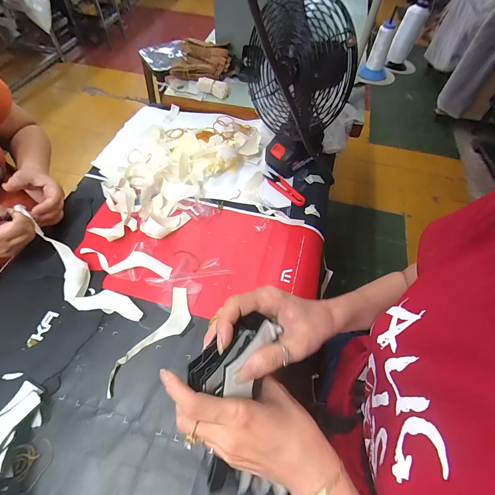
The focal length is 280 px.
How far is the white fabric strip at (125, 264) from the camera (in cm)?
48.5
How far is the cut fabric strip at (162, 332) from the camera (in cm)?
41.8
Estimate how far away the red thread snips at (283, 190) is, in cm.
59.9
